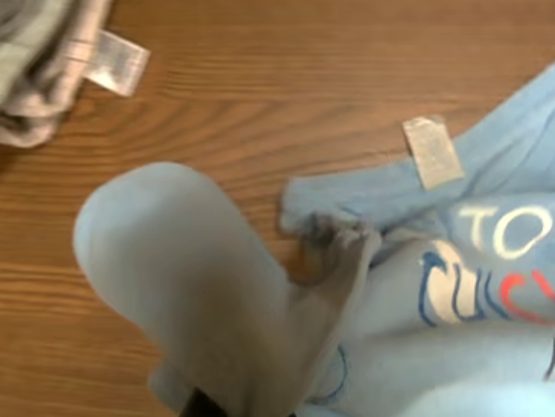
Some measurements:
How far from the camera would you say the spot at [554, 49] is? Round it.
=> 13 in
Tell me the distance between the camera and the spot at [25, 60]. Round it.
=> 12 in
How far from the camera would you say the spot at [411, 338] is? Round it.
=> 13 in
